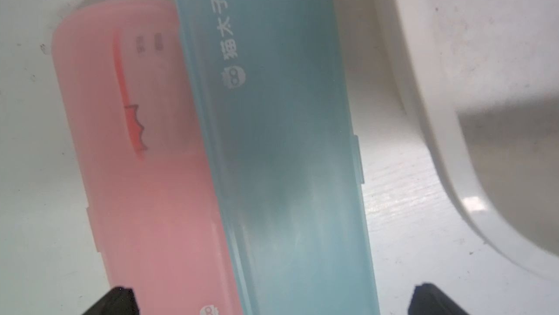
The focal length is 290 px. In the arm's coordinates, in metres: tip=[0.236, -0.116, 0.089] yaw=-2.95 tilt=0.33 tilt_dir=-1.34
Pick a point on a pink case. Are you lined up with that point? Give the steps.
Pink case: pixel (118, 57)
Spot straight below the gripper: (277, 228)
Gap right in the picture ≈ -0.082 m
Gap up in the picture ≈ 0.079 m
Picture right, in the arm's axes = (cos(yaw), sin(yaw)) = (cos(-2.95), sin(-2.95)) = (-0.982, -0.190)
Picture up, in the arm's axes = (-sin(yaw), cos(yaw)) = (0.190, -0.982)
Move = gap right × picture right + gap up × picture up = -0.082 × (-0.982, -0.190) + 0.079 × (0.190, -0.982) = (0.096, -0.062) m
Goal = tip + move = (0.236, -0.116) + (0.096, -0.062) = (0.332, -0.178) m
Distance to move = √(0.096² + (-0.062)²) = 0.114 m
Lined up (within 0.02 m)? 0.114 ≥ 0.02, so no
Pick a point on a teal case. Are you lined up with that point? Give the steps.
Teal case: pixel (260, 43)
Spot straight below the gripper: (277, 228)
Gap right in the picture ≈ -0.007 m
Gap up in the picture ≈ 0.083 m
Picture right, in the arm's axes = (cos(yaw), sin(yaw)) = (cos(-2.95), sin(-2.95)) = (-0.982, -0.190)
Picture up, in the arm's axes = (-sin(yaw), cos(yaw)) = (0.190, -0.982)
Move = gap right × picture right + gap up × picture up = -0.007 × (-0.982, -0.190) + 0.083 × (0.190, -0.982) = (0.023, -0.080) m
Goal = tip + move = (0.236, -0.116) + (0.023, -0.080) = (0.259, -0.196) m
Distance to move = √(0.023² + (-0.080)²) = 0.083 m
Lined up (within 0.02 m)? 0.083 ≥ 0.02, so no
